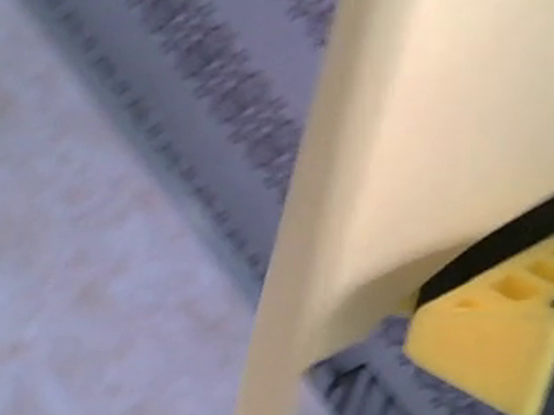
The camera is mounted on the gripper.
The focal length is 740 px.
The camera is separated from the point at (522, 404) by 17.9 centimeters.
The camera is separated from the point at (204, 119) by 78.1 centimeters.
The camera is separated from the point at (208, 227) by 75.1 centimeters.
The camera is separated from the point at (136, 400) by 53.8 centimeters.
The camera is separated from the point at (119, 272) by 59.5 centimeters.
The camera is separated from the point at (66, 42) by 75.4 centimeters.
